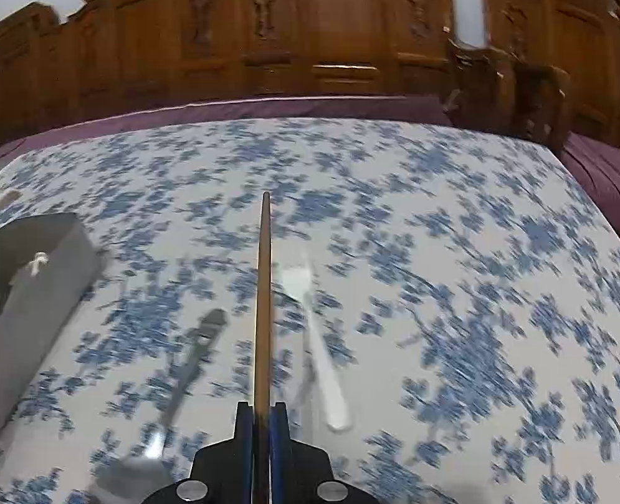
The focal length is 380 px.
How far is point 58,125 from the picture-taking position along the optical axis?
1.340 meters

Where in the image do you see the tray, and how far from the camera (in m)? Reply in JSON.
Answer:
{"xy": [14, 300], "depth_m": 0.206}

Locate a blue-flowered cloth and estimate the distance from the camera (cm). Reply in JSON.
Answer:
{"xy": [481, 306], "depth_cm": 26.3}

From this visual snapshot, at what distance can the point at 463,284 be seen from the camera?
0.281m

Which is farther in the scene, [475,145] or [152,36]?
[152,36]

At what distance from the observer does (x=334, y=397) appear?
202 mm

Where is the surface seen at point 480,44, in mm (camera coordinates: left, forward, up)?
(-576, 1057, 708)

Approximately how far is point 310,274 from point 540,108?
0.720 m

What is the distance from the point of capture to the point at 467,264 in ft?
0.985

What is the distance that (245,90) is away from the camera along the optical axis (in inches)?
47.04

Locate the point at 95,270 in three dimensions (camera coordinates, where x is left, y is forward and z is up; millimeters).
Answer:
(189, 303, -11)

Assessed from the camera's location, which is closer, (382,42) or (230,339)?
(230,339)

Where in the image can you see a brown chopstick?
(263, 287)

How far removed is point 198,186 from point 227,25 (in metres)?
0.987

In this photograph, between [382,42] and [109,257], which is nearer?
[109,257]

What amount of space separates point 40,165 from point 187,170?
0.381 metres

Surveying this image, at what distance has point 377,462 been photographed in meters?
0.174

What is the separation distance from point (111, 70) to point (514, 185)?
1418 mm

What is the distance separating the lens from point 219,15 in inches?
43.51

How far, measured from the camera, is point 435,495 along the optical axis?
157 millimetres
